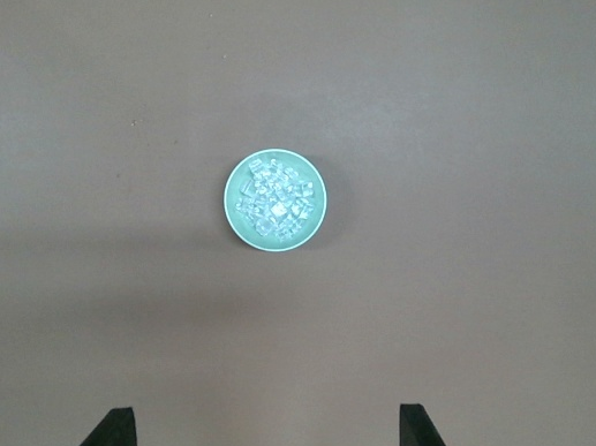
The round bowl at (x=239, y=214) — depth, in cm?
60.4 cm, roughly.
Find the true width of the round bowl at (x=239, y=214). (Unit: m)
About 0.136 m.
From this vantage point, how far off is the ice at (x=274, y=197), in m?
Around 0.607 m.
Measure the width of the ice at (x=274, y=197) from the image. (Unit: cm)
It measures about 10.3 cm.
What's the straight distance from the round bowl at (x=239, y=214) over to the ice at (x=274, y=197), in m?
I get 0.054 m.
